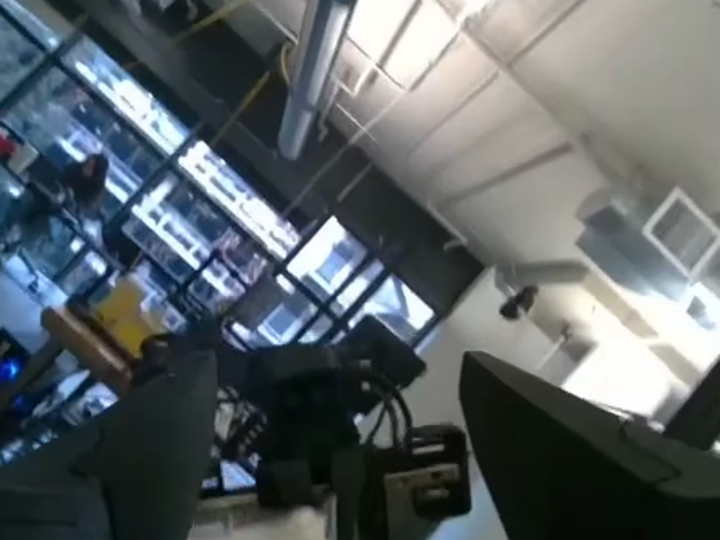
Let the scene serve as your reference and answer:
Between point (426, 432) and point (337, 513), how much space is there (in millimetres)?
75

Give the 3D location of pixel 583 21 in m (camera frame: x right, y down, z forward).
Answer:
(0.965, -1.086, 2.421)

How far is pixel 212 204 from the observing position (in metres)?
4.151

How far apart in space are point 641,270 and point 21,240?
4.139 metres

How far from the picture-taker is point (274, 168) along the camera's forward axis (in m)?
4.356

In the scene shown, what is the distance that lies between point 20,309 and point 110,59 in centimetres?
209.8

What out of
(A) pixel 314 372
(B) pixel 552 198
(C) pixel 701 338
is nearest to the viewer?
(A) pixel 314 372

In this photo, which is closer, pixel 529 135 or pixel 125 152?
pixel 529 135

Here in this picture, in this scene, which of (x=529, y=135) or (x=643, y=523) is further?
(x=529, y=135)

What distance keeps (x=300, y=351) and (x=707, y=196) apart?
3087mm

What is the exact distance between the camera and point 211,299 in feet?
13.365

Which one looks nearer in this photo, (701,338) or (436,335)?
(701,338)

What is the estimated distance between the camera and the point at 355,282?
4.570 metres

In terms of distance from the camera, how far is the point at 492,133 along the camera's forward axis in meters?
3.506

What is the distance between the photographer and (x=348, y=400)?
0.340m

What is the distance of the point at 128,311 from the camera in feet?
6.070

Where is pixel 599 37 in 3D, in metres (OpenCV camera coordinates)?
(1.043, -1.022, 2.444)

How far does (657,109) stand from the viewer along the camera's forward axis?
101.47 inches

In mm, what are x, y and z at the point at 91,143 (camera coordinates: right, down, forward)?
(-2119, -1006, 3930)

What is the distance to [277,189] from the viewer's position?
4349 mm

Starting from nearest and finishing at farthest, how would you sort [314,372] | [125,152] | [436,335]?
[314,372] → [125,152] → [436,335]

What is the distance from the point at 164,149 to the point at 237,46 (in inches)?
41.81

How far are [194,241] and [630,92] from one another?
3.016 m
